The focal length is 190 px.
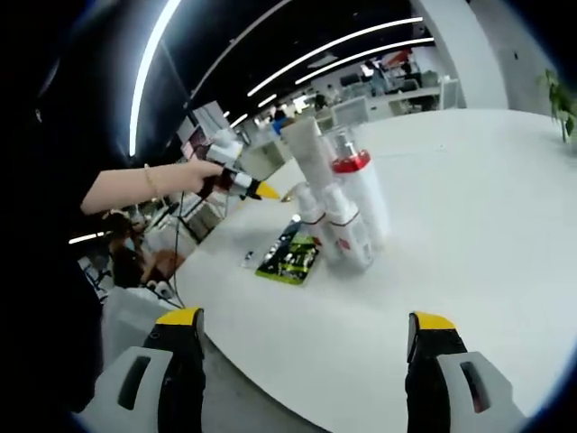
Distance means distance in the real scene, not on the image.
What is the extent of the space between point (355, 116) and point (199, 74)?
3.380 meters

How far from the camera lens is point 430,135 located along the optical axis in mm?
456

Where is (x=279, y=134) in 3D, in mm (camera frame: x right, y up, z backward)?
(-338, 1491, -2940)

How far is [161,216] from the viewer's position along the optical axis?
1.184m

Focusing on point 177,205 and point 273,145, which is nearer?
point 177,205

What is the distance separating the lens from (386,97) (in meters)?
2.060

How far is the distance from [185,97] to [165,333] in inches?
26.46

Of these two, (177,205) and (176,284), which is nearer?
(176,284)

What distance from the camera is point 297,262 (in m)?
0.297

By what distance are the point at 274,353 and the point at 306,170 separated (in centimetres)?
22.7

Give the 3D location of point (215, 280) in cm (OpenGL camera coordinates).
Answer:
(-18.6, -12.5, -37.8)

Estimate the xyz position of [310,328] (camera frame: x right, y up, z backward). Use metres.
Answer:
(0.013, -0.122, -0.197)

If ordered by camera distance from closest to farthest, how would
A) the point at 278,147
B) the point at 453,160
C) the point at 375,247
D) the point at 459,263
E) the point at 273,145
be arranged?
the point at 459,263, the point at 375,247, the point at 453,160, the point at 278,147, the point at 273,145

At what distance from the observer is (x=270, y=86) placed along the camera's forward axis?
3991mm

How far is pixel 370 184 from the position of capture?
7.62 inches

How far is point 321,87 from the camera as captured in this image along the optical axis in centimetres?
401.5

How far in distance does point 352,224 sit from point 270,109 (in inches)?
206.33

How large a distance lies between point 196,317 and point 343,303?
0.549 ft

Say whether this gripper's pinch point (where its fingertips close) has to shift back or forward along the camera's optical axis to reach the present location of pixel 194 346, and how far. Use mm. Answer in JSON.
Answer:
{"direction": "back", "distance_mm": 66}

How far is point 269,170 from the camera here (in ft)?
12.450

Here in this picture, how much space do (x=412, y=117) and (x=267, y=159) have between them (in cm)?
331.6

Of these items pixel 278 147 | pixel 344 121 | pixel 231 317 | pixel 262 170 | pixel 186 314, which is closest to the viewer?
pixel 186 314

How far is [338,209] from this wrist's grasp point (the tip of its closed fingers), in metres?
0.093

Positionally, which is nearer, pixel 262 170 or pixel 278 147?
pixel 278 147

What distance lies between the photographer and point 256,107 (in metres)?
4.310

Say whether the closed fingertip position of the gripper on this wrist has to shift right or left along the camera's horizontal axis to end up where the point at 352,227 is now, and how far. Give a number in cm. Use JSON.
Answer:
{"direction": "right", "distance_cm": 4.3}

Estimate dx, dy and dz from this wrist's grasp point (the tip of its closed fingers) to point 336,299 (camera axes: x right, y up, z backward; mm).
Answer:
(34, -37, -86)
